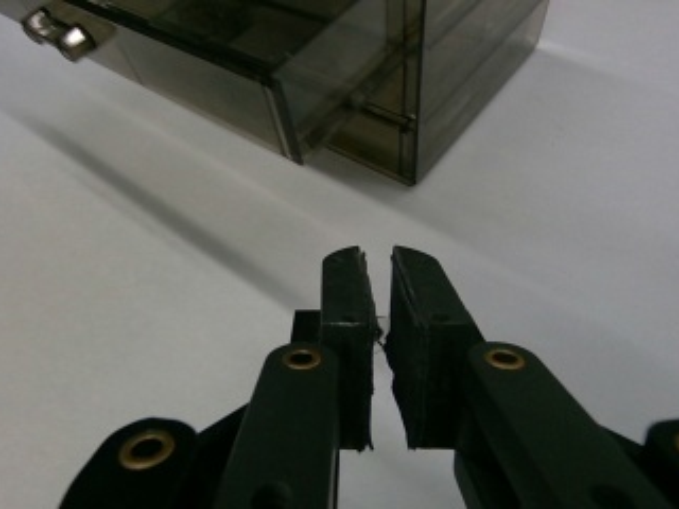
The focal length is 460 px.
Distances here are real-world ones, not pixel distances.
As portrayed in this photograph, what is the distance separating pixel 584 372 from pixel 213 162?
19.5cm

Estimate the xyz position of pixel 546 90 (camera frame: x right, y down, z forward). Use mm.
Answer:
(111, -88, 247)

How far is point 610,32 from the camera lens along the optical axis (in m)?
0.270

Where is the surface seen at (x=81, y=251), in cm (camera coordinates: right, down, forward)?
(-12.3, -0.1, 21.8)

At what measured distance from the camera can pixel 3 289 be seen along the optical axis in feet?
0.688

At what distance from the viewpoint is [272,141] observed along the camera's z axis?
0.444 ft

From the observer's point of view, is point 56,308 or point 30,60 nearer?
point 56,308

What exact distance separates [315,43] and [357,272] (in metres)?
0.067

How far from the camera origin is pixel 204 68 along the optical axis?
13.0cm

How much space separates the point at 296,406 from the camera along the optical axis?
0.198 feet

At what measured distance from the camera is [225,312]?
19.0cm

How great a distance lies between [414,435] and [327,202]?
148 millimetres

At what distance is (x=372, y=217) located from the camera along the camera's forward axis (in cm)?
21.0

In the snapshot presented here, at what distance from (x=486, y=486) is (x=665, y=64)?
276mm

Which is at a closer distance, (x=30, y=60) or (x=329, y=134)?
(x=329, y=134)

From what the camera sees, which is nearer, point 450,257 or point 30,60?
point 450,257

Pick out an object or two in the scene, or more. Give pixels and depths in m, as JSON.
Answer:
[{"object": "smoky translucent plastic drawer box", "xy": [310, 75], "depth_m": 0.126}]

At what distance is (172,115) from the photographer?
0.885 ft
